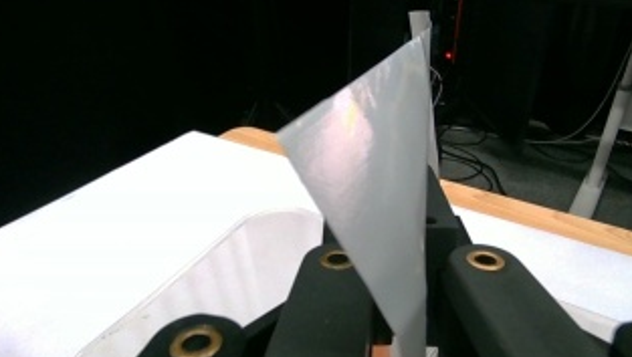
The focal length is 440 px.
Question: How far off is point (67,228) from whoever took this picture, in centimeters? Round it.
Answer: 40 centimeters.

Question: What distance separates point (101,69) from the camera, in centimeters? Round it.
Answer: 109 centimeters.

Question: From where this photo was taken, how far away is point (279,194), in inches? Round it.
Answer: 17 inches.

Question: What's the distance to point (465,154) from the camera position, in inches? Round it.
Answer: 70 inches.

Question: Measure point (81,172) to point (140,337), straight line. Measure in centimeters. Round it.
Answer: 107 centimeters.

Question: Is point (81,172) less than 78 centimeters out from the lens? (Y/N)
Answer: N.

